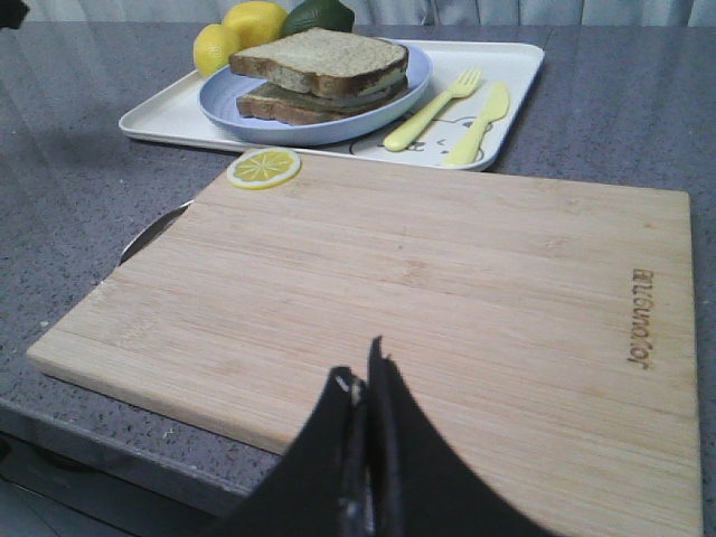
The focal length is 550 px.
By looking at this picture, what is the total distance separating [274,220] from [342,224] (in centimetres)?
4.9

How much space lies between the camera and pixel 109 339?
0.31m

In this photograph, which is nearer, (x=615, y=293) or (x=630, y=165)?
(x=615, y=293)

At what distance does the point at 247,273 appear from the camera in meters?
0.34

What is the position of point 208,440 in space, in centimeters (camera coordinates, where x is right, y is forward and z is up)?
(-7.0, 26.7, -8.9)

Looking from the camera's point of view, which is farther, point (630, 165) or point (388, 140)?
point (388, 140)

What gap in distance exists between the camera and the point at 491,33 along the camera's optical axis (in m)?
0.68

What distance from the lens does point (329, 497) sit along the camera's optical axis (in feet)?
0.23

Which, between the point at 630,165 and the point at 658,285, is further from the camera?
the point at 630,165

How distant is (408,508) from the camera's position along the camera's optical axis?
0.07 metres

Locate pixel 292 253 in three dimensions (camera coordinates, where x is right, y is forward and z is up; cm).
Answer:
(-3.9, 34.9, 0.1)

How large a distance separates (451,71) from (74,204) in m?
0.39

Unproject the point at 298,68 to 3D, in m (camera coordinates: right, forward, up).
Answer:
(-0.048, 0.467, 0.158)

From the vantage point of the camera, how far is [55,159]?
536 mm

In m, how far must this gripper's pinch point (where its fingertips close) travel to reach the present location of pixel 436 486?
0.05

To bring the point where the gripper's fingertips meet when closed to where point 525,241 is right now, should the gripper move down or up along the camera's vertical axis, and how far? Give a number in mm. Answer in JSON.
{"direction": "up", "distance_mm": 41}

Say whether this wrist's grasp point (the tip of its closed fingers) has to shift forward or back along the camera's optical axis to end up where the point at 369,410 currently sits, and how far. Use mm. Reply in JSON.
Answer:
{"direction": "back", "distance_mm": 23}

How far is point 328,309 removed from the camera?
1.003ft

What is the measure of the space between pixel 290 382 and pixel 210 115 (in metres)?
0.31

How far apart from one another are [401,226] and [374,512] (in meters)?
0.27

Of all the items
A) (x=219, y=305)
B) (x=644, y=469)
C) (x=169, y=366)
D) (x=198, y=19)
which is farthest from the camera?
(x=198, y=19)

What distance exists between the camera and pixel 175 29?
0.85 m

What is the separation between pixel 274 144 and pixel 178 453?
28.7cm

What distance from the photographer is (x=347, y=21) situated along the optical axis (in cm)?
62.8

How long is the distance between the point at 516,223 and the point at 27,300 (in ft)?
1.06

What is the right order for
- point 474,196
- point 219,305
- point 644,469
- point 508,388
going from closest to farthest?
point 644,469 → point 508,388 → point 219,305 → point 474,196

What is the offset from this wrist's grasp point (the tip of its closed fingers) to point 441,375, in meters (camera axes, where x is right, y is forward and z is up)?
(0.038, 0.145, -0.025)
